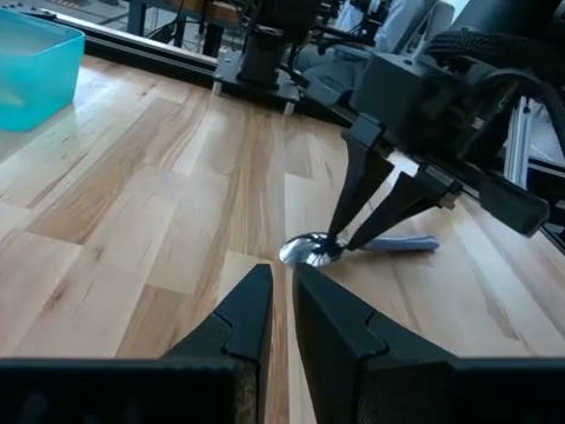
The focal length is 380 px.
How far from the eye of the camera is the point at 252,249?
0.912 ft

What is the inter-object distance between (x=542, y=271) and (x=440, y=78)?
28.5cm

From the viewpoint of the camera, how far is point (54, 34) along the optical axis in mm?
370

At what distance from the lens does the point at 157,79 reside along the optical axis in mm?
512

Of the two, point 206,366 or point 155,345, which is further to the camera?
point 155,345

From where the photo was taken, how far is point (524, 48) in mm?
226

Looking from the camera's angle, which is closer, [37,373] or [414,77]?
[37,373]

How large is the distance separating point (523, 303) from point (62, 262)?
0.354m

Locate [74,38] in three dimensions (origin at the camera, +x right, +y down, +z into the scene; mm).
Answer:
(-198, -165, 346)

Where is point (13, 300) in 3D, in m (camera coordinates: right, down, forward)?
(-0.137, 0.045, 0.182)

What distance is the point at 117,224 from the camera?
253mm

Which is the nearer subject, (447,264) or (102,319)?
(102,319)

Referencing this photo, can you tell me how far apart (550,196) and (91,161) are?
675 mm

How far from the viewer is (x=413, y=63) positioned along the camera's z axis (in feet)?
0.743

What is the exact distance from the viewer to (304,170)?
0.417 metres

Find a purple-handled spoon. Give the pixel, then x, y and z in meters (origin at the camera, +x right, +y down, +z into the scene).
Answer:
[343, 246], at (0.046, 0.027, 0.302)

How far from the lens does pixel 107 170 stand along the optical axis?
11.92 inches

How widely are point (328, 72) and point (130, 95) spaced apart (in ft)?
0.863
